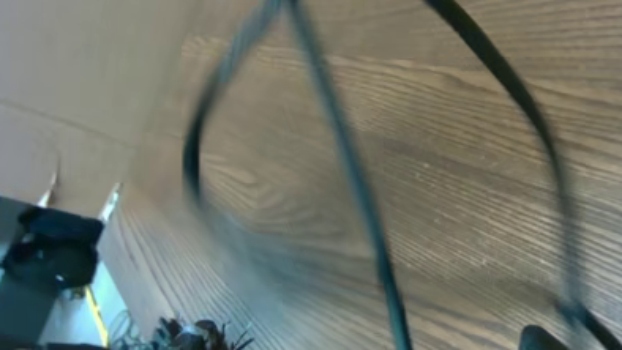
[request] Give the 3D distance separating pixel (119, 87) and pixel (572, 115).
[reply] 810 mm
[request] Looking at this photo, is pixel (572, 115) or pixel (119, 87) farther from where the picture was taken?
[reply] pixel (119, 87)
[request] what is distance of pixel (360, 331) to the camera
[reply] 407 mm
